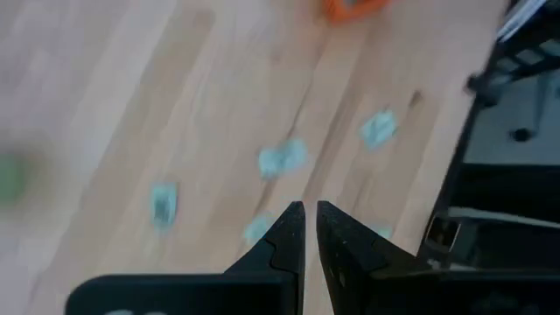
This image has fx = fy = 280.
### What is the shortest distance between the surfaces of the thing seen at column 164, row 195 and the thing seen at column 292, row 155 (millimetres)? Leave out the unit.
101

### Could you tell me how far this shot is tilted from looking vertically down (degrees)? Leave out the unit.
11

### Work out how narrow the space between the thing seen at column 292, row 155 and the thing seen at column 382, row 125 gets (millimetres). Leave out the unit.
78

